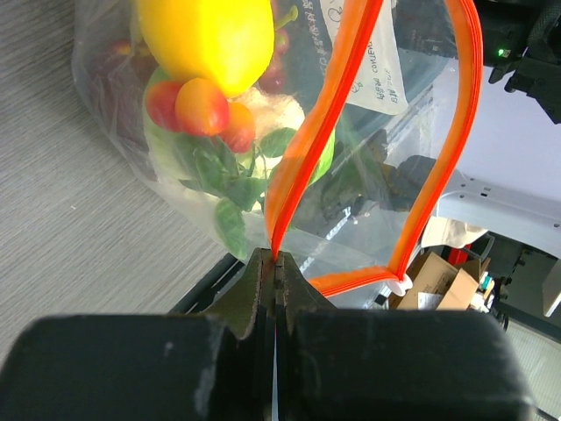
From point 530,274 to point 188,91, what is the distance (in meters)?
4.238

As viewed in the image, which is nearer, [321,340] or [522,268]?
[321,340]

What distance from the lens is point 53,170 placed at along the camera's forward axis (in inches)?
10.49

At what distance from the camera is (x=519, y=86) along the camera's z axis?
286 mm

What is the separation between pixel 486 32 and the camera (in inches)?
11.30

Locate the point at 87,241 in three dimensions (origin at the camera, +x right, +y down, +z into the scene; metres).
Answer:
(-0.173, 0.026, 0.305)

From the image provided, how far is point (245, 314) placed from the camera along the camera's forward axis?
7.8cm

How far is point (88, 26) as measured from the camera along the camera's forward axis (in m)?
0.233

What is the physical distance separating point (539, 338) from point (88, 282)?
14.648 feet

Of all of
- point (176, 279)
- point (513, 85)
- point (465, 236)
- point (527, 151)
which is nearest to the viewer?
point (513, 85)

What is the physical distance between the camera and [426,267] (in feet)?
4.432

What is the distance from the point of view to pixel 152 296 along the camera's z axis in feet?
1.251

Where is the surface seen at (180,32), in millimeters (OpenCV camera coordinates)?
(-46, -82, 155)

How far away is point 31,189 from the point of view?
25.9cm

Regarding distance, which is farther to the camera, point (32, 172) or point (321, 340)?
point (32, 172)

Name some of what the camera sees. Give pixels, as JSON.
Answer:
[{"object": "orange-red zipper", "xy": [327, 116]}]

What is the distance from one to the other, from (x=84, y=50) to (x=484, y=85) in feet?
2.295

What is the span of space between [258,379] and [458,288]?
1.460 metres
